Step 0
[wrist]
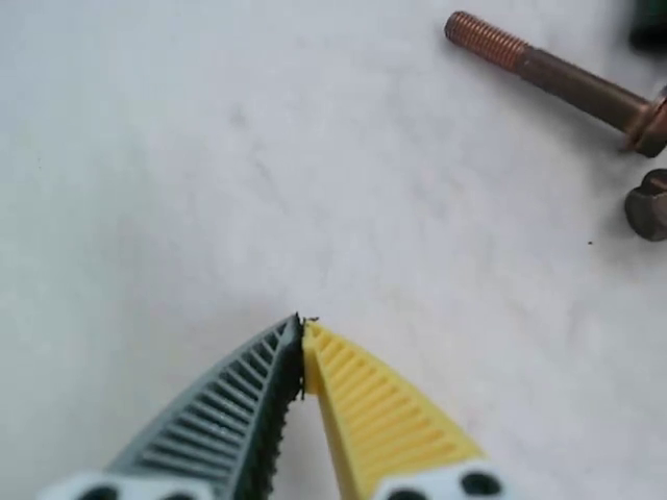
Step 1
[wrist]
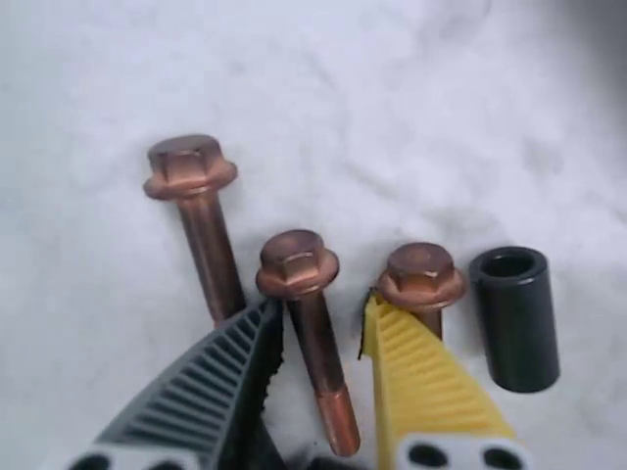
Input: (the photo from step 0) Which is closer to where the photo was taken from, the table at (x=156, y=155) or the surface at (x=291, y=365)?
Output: the surface at (x=291, y=365)
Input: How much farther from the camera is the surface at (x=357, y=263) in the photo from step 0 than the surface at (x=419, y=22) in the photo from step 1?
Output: 2.5 inches
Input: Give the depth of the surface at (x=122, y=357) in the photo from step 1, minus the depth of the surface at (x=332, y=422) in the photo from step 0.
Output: 1.6 inches
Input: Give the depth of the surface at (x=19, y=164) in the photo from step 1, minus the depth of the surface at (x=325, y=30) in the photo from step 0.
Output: -2.8 inches
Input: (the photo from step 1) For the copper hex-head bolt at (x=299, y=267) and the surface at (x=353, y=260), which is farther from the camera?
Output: the surface at (x=353, y=260)
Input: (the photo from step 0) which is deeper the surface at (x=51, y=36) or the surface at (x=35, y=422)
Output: the surface at (x=51, y=36)
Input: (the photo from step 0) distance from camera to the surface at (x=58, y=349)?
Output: ~7.6 inches
